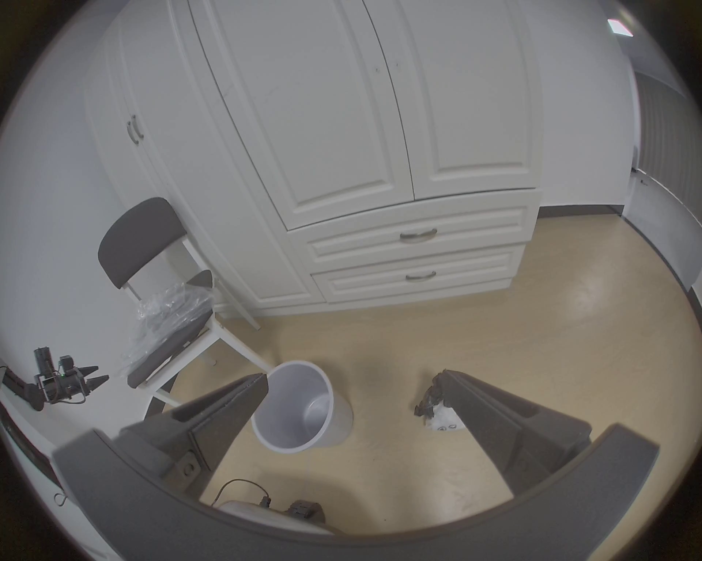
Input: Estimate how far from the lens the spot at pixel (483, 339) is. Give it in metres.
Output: 0.574 metres
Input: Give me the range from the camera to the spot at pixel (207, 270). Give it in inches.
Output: 25.2 inches
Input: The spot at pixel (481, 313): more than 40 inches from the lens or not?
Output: no
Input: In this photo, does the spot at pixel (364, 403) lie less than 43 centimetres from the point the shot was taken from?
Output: no
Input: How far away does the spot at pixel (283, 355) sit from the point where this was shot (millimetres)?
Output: 772 millimetres
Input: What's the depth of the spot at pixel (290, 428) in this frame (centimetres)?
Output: 46.3 centimetres
